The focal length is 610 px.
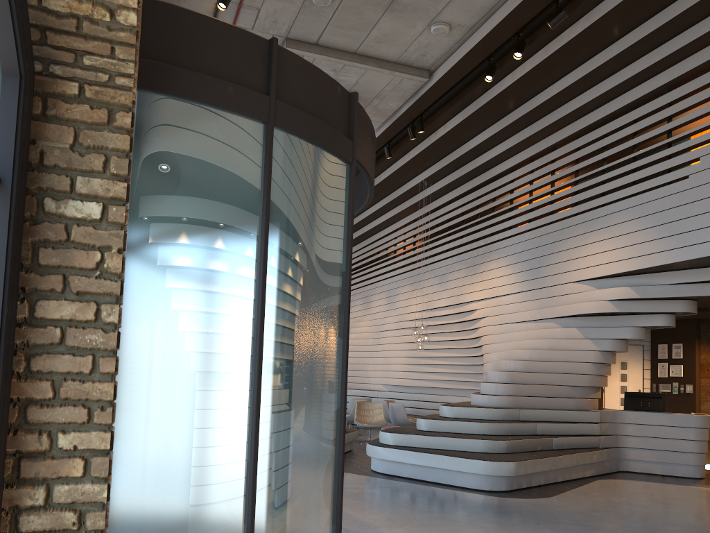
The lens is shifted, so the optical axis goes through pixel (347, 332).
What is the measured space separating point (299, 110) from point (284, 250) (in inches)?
26.0

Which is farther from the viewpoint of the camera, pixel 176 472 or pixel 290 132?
pixel 290 132

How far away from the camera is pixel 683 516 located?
615 centimetres

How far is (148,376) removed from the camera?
2.39 metres

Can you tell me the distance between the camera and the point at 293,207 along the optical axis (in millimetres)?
2819

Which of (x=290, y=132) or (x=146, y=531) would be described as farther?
(x=290, y=132)

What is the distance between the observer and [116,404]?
2341 millimetres

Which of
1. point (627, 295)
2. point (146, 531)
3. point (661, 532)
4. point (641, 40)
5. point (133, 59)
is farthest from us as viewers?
point (627, 295)

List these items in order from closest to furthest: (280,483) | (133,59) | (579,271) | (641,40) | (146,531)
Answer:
(133,59) → (146,531) → (280,483) → (641,40) → (579,271)

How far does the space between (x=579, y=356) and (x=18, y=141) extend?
873 centimetres

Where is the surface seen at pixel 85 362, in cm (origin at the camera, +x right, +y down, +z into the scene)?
(-87, 10, 204)

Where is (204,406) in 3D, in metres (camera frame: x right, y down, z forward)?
(-0.59, 0.30, 2.50)

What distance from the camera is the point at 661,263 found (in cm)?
800

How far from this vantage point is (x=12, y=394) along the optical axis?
1957 millimetres

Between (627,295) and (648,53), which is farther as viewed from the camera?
(627,295)

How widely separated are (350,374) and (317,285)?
14.5m

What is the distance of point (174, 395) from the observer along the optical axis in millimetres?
2434

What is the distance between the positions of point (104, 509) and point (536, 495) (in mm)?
5922

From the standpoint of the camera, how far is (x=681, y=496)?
7284 millimetres

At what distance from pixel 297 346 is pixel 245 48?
133 centimetres

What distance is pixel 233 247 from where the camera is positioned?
259 cm

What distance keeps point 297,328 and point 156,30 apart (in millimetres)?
1367

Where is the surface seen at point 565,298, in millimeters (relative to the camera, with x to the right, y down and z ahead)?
(3460, -550, 9724)
